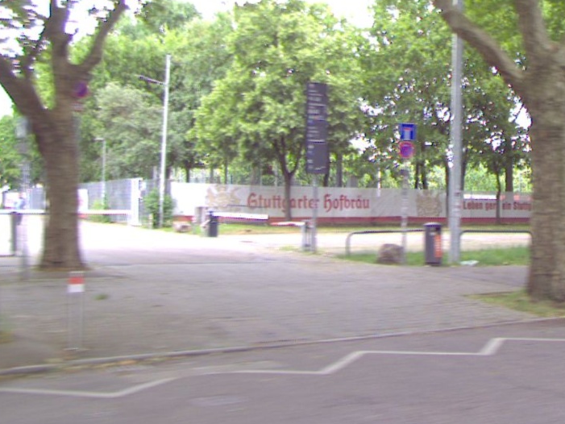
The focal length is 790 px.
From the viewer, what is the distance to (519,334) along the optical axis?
32.5ft

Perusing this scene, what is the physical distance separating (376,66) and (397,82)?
7469 mm

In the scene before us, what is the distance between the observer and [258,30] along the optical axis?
40616 mm

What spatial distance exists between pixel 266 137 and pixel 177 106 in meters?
14.7

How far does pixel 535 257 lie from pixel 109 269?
8310 mm

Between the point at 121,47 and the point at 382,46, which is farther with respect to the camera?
the point at 121,47

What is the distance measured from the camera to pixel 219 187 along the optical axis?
4316cm

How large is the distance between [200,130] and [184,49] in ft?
41.6

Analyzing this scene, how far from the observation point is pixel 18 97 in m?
16.5

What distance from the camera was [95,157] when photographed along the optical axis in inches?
2169

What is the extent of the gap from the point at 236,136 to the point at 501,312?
29673 mm

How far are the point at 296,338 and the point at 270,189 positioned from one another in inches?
1350

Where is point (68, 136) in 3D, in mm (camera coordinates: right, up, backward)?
(-4397, 1520, -17104)

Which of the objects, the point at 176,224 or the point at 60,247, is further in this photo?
the point at 176,224

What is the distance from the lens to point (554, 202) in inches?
529

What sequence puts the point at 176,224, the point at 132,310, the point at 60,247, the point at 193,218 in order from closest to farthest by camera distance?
the point at 132,310, the point at 60,247, the point at 176,224, the point at 193,218

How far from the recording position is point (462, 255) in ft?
68.7

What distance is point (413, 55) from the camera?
43.5 meters

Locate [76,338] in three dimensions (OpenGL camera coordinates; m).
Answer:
(-2.49, -1.48, -10.01)

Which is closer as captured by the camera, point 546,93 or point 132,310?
point 132,310

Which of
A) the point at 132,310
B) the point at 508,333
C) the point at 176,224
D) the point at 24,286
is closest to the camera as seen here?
the point at 508,333

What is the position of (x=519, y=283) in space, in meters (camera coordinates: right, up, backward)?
(4.22, -1.21, -13.74)

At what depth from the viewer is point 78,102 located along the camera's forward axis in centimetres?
1856
